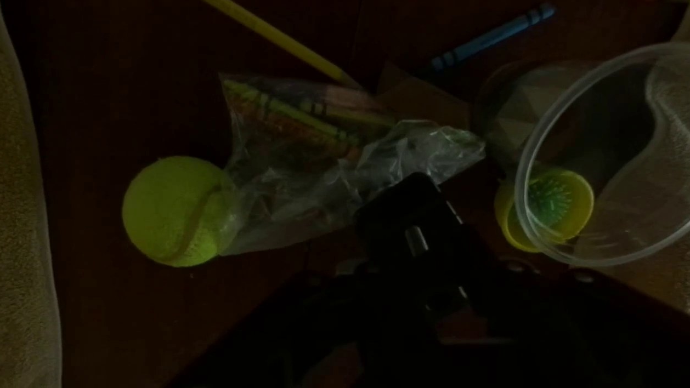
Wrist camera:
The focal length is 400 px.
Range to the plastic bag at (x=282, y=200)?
It's roughly 21.2 cm from the lens.
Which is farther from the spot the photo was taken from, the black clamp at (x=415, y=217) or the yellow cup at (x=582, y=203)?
The yellow cup is further.
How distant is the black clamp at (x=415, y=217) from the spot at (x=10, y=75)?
Estimated: 22.3 cm.
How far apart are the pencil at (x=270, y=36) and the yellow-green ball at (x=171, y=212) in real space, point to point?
11.1 cm
